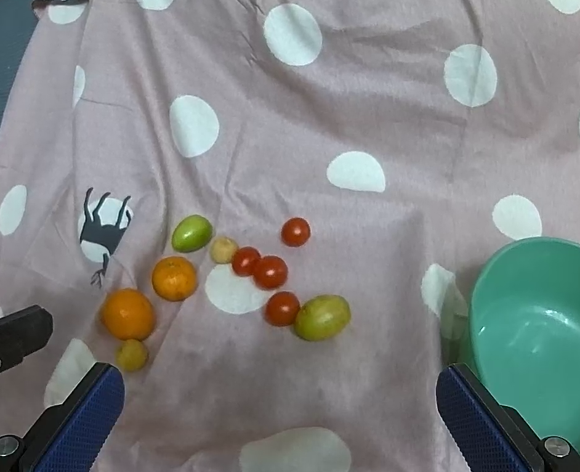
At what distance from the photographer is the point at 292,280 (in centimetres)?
34.9

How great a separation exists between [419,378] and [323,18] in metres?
0.353

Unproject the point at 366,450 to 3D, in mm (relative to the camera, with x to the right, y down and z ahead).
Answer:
(50, 138, 213)

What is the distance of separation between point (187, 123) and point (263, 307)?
0.219m

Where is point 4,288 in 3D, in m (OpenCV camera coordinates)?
(-0.330, 0.057, 0.345)

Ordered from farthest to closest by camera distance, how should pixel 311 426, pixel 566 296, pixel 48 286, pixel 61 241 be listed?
pixel 61 241 → pixel 48 286 → pixel 566 296 → pixel 311 426

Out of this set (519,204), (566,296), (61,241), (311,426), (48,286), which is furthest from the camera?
(519,204)

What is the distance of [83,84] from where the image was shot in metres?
0.378

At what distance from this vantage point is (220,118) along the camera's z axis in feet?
1.348

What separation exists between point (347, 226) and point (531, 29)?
1.029 ft

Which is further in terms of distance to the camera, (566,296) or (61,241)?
(61,241)

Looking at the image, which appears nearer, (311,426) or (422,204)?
(311,426)

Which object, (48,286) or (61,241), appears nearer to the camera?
(48,286)

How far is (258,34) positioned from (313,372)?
0.343 meters

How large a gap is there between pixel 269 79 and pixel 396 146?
0.164 meters

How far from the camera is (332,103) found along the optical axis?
399 millimetres

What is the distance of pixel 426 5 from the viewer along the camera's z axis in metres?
0.328

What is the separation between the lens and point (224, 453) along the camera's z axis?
0.205 m

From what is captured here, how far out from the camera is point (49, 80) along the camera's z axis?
16.58 inches

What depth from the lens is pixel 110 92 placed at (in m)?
0.383

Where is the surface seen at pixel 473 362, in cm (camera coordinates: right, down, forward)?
(10.9, 7.3, 19.6)

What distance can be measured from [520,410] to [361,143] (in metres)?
0.325

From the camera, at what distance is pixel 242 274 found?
349 mm
